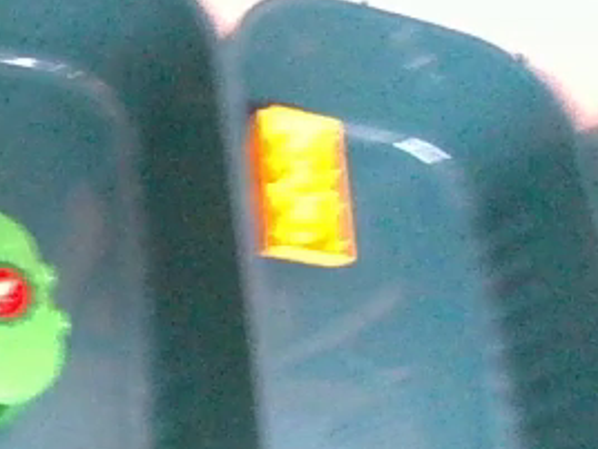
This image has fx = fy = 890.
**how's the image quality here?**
blurry and grainy

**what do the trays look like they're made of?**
they look like they're made of smooth, shiny plastic.

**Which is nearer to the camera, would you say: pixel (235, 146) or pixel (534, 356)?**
Pixel (235, 146)

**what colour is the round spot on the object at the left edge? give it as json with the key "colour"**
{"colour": "red"}

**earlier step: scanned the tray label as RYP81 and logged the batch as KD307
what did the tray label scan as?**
RYP81

